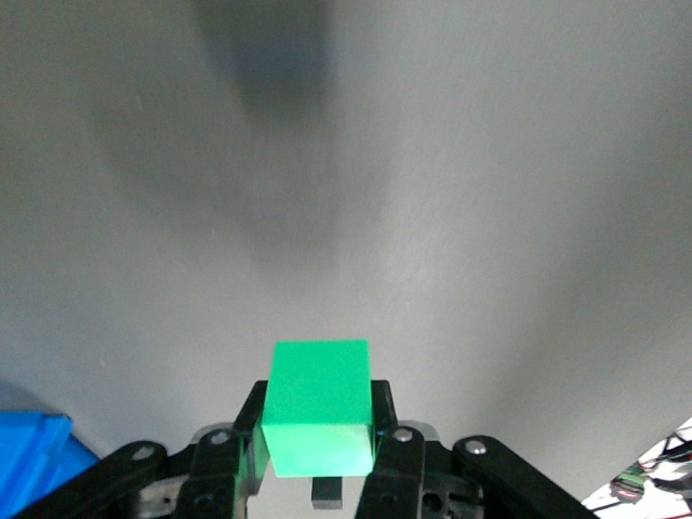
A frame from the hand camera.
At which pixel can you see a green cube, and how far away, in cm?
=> (319, 403), 13.3 centimetres
